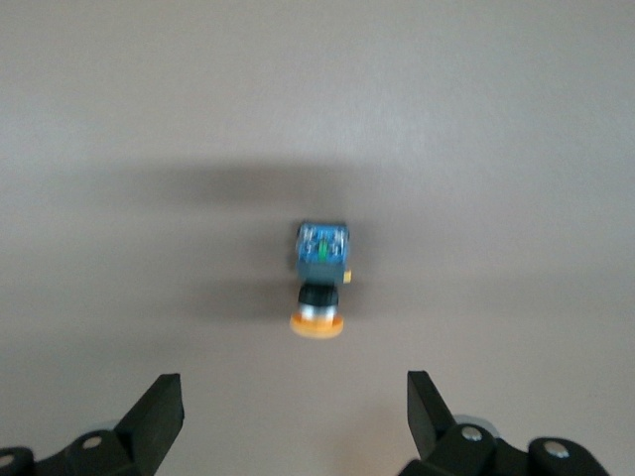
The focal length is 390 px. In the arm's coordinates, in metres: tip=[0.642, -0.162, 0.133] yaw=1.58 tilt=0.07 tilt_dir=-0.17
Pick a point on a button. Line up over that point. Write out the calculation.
Button: at (319, 278)
Spot straight below the gripper: (305, 295)
Error right in the picture ≈ 0.011 m
Error up in the picture ≈ 0.012 m
Picture right, in the arm's axes = (cos(yaw), sin(yaw)) = (cos(1.58), sin(1.58)) = (-0.009, 1.000)
Picture up, in the arm's axes = (-sin(yaw), cos(yaw)) = (-1.000, -0.009)
Move = error right × picture right + error up × picture up = 0.011 × (-0.009, 1.000) + 0.012 × (-1.000, -0.009) = (-0.012, 0.011) m
New position = tip + move = (0.642, -0.162) + (-0.012, 0.011) = (0.630, -0.151) m
Length of the move = √((-0.012)² + 0.011²) = 0.016 m
Lined up before moving (within 0.02 m)? 0.016 < 0.02, so yes
